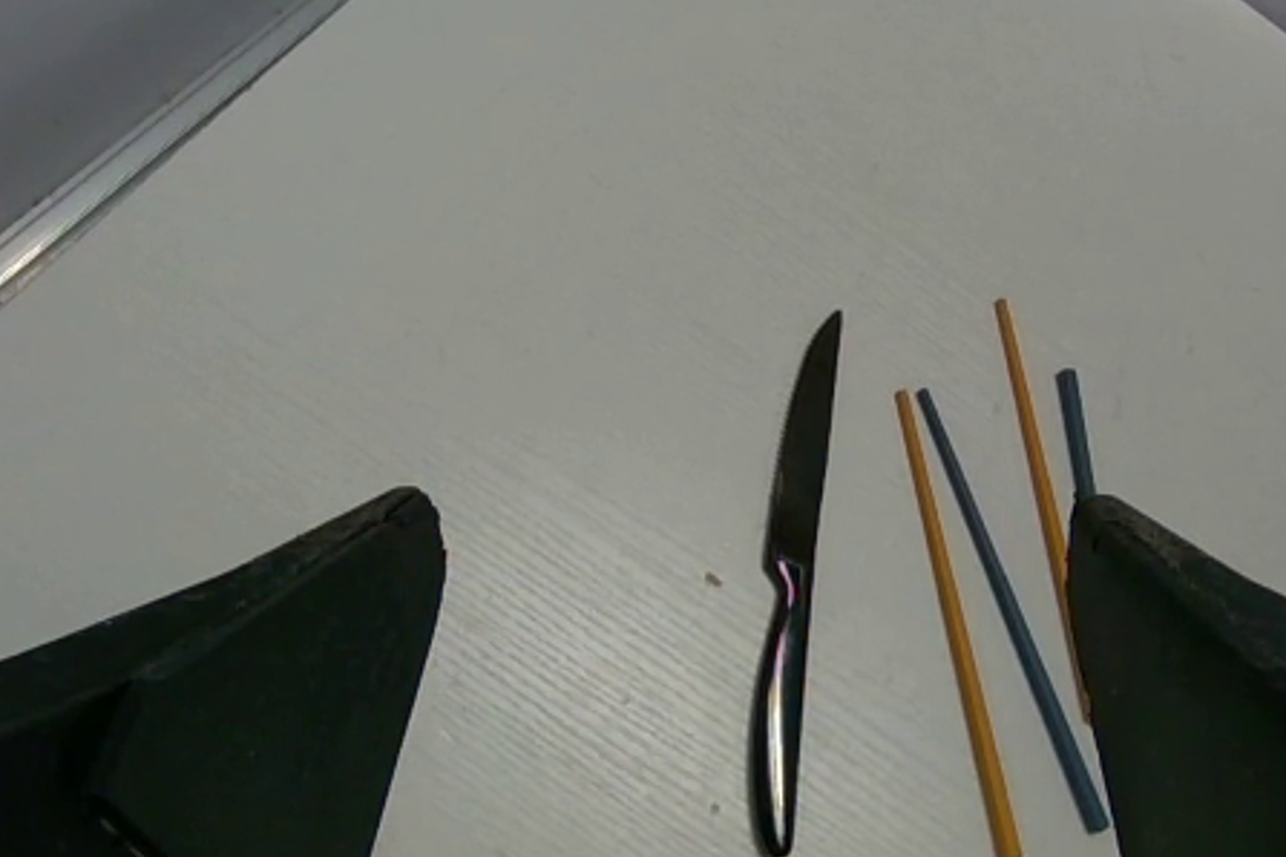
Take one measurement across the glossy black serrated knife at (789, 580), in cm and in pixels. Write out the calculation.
True size ≈ 19.9 cm
Opposite edges: (764, 851), (812, 339)
Size in the image = sqrt((812 - 764)^2 + (851 - 339)^2) = 514 px
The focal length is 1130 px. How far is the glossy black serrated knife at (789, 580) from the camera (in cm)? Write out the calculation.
Distance = focal length * true size / size in the image = 1130 * 19.9 / 514 = 43.7 cm
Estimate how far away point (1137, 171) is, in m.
0.580
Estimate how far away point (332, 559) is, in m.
0.116
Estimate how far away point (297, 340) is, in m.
0.399
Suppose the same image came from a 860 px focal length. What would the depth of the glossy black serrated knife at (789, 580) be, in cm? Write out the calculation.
Distance = focal length * true size / size in the image = 860 * 19.9 / 514 = 33.3 cm
